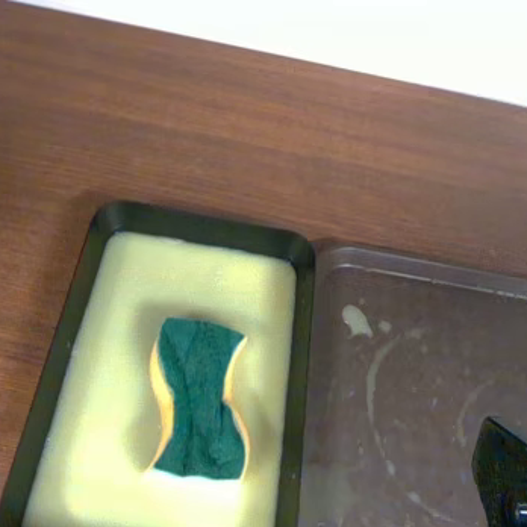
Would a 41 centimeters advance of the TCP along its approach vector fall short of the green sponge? no
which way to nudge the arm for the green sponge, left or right left
